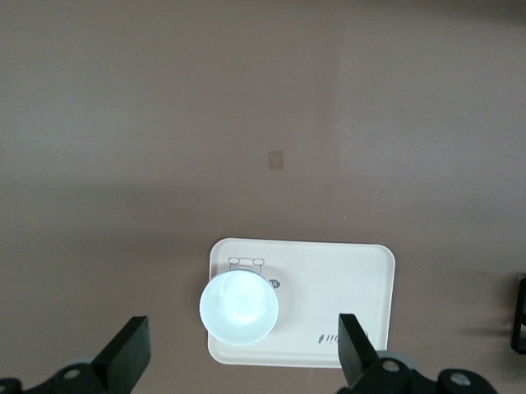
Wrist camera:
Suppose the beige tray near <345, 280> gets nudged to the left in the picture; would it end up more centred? yes
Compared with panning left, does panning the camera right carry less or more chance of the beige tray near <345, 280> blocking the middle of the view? more
